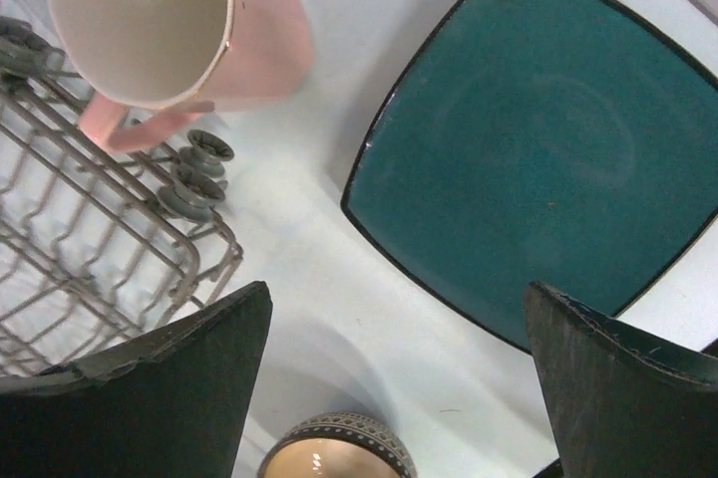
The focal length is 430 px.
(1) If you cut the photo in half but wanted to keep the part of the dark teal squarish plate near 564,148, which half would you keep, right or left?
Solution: Right.
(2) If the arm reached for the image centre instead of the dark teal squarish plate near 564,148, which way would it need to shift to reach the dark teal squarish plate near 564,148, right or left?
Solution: Right.
